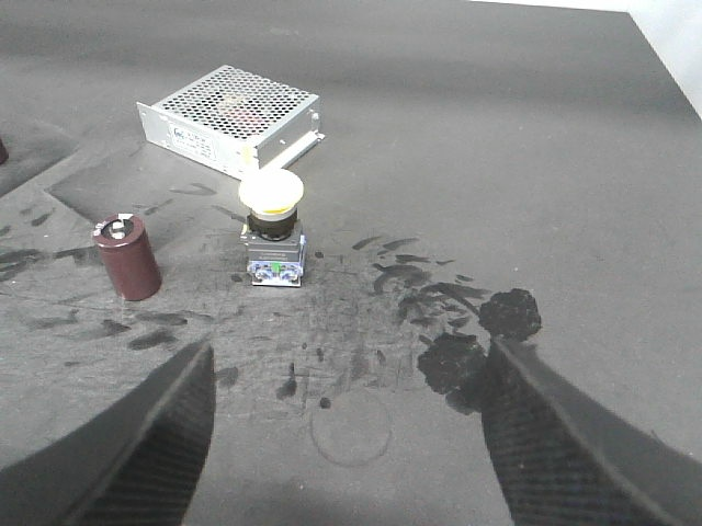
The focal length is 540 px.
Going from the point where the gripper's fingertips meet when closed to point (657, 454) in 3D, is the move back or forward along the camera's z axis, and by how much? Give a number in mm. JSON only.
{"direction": "back", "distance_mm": 44}

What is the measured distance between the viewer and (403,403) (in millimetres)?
309

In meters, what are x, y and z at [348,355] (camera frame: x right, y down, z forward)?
(-0.001, 0.067, 0.331)

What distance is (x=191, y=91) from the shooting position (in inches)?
18.97

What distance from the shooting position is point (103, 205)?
0.426 meters

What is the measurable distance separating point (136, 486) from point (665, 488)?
0.069 m

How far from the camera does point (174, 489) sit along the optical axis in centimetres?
9.4

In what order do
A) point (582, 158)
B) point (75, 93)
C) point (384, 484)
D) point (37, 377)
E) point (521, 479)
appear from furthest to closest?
1. point (75, 93)
2. point (582, 158)
3. point (37, 377)
4. point (384, 484)
5. point (521, 479)

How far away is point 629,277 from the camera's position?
387mm

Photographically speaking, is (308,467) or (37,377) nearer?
(308,467)

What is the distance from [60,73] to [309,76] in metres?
0.263

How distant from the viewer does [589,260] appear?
39.9 cm

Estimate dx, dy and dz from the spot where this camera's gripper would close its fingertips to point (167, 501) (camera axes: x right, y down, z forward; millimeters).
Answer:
(-30, 12, -30)

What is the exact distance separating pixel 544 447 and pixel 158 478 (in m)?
0.062

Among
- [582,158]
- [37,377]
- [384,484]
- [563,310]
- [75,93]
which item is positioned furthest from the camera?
[75,93]

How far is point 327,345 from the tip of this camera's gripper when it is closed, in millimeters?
218

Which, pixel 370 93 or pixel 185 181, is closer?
pixel 185 181

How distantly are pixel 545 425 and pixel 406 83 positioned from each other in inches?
21.39

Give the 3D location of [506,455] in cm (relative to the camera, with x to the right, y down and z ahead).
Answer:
(3.0, 4.1, 10.6)

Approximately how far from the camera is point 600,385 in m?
0.322

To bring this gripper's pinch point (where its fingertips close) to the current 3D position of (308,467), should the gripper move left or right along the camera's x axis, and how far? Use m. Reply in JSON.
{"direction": "left", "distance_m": 0.021}

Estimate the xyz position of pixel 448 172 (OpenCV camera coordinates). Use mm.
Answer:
(85, -64, 473)

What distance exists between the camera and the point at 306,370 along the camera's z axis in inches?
12.67

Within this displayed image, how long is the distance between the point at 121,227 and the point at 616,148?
432 mm

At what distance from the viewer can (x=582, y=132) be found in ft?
1.731

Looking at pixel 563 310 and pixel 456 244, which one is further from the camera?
pixel 456 244

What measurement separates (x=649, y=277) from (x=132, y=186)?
0.400 m
